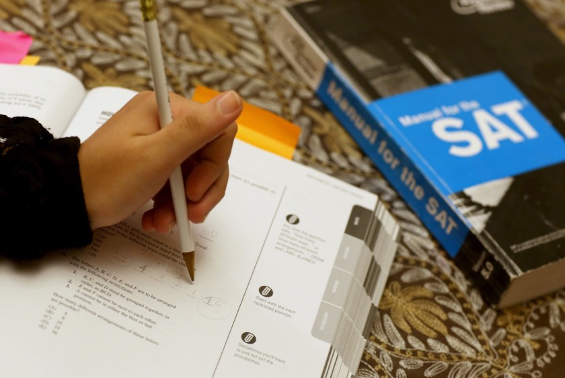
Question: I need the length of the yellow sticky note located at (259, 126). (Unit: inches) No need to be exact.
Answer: 3 in.

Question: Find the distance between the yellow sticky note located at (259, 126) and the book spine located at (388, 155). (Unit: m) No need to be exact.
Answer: About 0.09 m apart.

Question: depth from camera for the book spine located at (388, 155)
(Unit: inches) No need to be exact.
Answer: 22 in or so.

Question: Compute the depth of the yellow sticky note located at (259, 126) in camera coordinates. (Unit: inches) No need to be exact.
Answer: 22 in, roughly.

